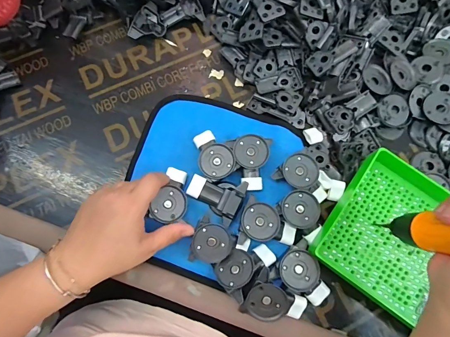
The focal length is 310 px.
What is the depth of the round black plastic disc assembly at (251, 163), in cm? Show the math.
Endpoints: (249, 134), (249, 190)
Real span ≈ 6.9 cm
Span in the image = 190 − 134 = 56 px
Depth = focal length × real span / span in the image = 310 × 6.9 / 56 = 38.2 cm
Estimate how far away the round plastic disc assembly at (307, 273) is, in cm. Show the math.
Endpoints: (283, 256), (326, 299)
Real span ≈ 6.6 cm
Span in the image = √((326 − 283)² + (299 − 256)²) = 61 px
Depth = focal length × real span / span in the image = 310 × 6.6 / 61 = 33.5 cm
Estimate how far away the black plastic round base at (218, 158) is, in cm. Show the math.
Endpoints: (205, 130), (222, 179)
Real span ≈ 6.3 cm
Span in the image = √((222 − 205)² + (179 − 130)²) = 52 px
Depth = focal length × real span / span in the image = 310 × 6.3 / 52 = 37.6 cm
